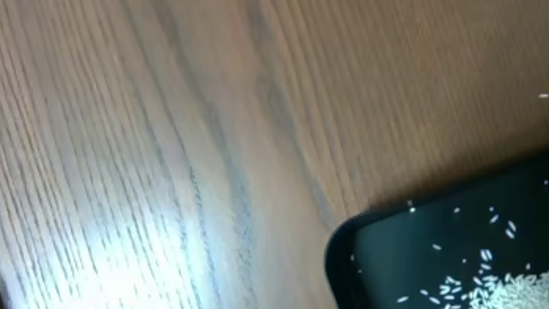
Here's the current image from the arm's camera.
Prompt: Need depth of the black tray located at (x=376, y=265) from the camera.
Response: 305 millimetres, roughly.

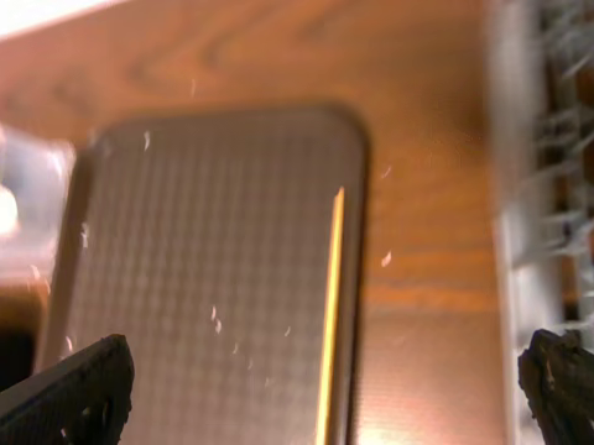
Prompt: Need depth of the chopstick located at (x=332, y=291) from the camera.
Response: 306 millimetres, roughly.

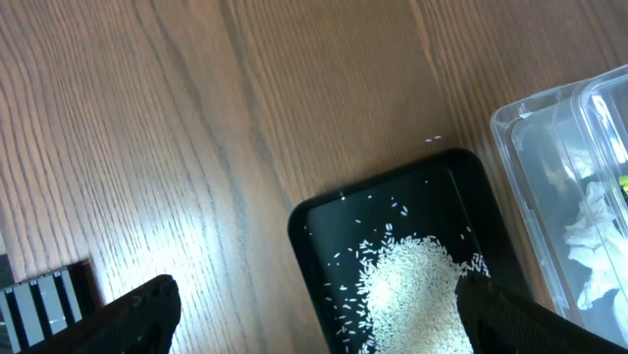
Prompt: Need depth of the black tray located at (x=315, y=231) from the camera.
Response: 313 millimetres, roughly.

